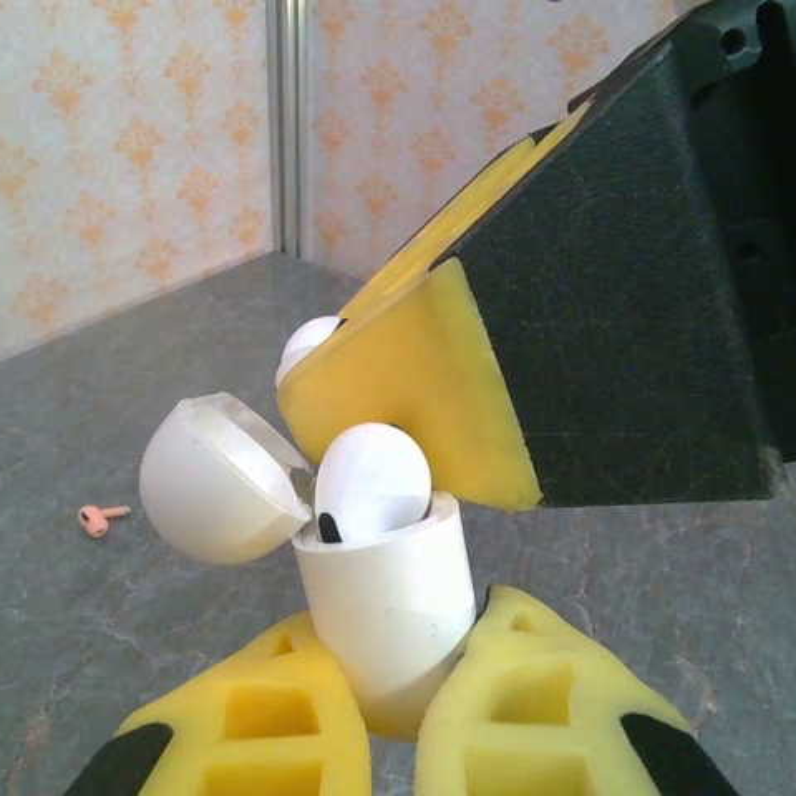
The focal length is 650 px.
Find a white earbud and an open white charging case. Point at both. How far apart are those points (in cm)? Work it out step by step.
White earbud: at (370, 481), depth ≈ 7.8 cm
Open white charging case: at (385, 597), depth ≈ 7.1 cm
Difference in the image plane ≈ 1.2 cm
Depth difference = 7.8 − 7.1 = 0.7 cm
Straight-line distance = √(difference in the image plane² + depth difference²) = √(1.2² + 0.7²) = 1.4 cm
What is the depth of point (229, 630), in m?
0.381
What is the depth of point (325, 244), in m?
0.875
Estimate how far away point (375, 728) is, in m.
0.075
